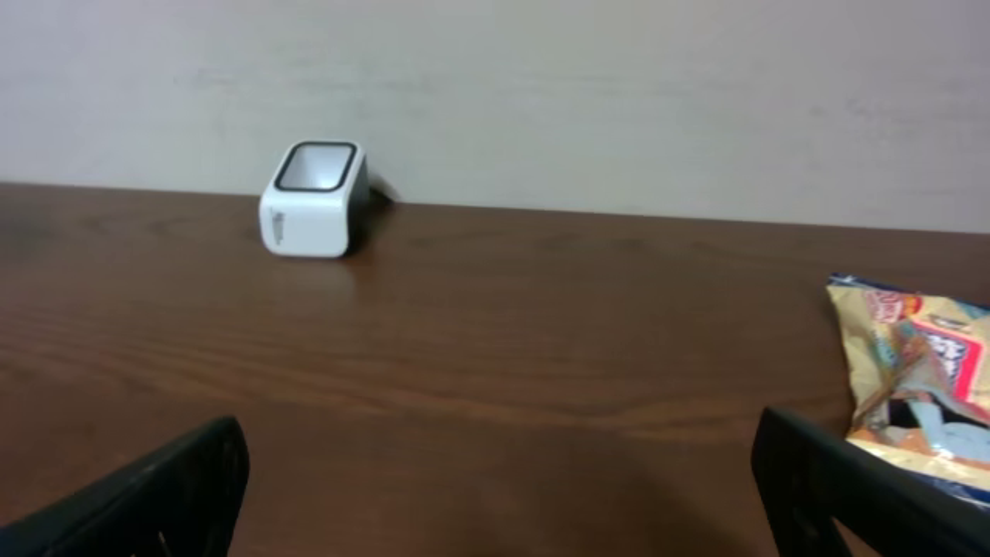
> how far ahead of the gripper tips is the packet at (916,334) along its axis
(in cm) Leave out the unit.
22.7
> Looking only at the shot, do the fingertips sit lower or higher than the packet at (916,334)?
lower
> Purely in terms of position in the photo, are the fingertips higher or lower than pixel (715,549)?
higher
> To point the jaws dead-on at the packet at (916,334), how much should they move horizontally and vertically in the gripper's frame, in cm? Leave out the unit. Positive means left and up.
-29.4, -10.9
